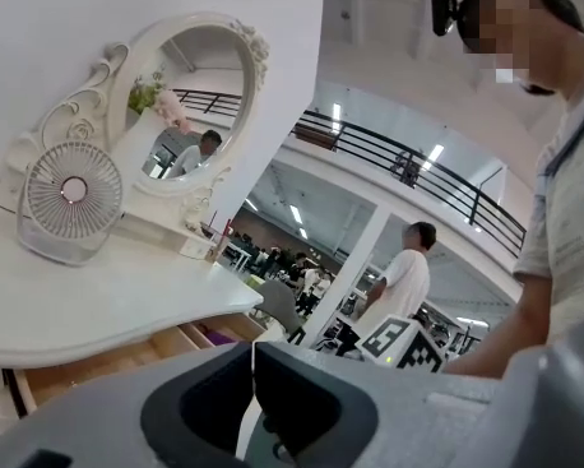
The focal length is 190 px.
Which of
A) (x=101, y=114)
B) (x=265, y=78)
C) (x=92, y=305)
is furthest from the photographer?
(x=265, y=78)

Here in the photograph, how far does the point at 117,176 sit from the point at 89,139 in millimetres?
242

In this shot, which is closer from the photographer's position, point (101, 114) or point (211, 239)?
point (101, 114)

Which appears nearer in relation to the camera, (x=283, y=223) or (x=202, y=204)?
(x=202, y=204)

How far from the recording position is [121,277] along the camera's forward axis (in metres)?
0.263

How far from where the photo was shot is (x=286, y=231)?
547.4 centimetres

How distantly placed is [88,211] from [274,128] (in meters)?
0.984

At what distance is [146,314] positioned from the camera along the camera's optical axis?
0.757 feet

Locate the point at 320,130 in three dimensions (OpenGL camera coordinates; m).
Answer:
(0.568, 1.882, -3.385)

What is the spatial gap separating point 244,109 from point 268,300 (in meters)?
1.288

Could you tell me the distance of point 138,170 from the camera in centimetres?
37.8

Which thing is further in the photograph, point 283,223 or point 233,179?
point 283,223

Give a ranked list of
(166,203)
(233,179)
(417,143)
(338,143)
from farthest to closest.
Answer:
(417,143)
(338,143)
(233,179)
(166,203)

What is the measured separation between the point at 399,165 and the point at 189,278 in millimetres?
3605

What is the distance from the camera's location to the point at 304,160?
124.67 inches

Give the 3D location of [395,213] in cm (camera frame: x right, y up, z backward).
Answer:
(150.5, 30.4, -272.5)

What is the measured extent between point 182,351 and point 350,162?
3164 mm

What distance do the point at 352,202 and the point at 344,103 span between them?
8.644 ft

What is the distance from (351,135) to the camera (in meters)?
3.330

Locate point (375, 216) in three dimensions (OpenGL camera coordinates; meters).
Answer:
(1.203, 0.262, -2.761)

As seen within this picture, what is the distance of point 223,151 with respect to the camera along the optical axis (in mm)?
734

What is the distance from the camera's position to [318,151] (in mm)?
3077

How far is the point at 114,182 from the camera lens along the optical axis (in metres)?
0.213
